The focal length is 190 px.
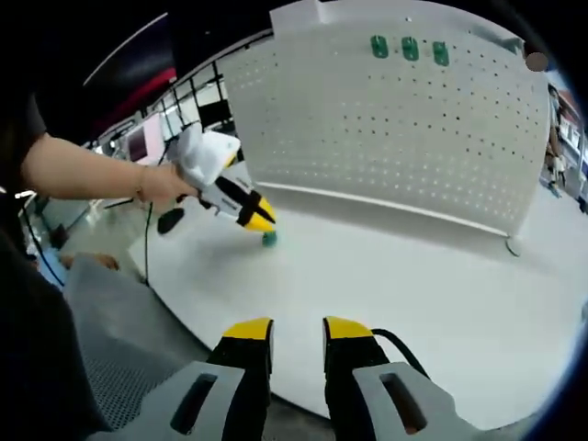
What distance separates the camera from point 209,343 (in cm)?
20.8

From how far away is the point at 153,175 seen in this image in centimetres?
22.0

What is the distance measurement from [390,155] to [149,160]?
92.2 cm

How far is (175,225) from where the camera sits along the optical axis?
46.3cm

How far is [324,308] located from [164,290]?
0.944 feet

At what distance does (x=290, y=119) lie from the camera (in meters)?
0.37

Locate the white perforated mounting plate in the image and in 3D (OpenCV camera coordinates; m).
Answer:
[395,138], at (0.172, -0.158, 0.286)

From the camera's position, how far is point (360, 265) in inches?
10.94

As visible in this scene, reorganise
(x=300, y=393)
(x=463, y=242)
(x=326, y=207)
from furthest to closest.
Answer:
1. (x=326, y=207)
2. (x=463, y=242)
3. (x=300, y=393)

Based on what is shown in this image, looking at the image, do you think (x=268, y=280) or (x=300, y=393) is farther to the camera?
(x=268, y=280)

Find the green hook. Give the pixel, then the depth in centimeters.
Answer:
(269, 239), 34.4 centimeters

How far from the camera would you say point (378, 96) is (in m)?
0.25

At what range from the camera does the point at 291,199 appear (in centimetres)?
45.3

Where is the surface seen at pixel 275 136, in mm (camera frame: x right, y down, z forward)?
(-52, -212, 415)

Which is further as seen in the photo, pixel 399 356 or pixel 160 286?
pixel 160 286

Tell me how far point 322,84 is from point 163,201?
33.9 cm

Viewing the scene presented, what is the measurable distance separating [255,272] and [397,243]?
237 mm

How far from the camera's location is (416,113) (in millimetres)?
236

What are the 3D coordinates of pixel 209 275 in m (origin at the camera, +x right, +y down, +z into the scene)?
(-0.152, 0.083, 0.309)
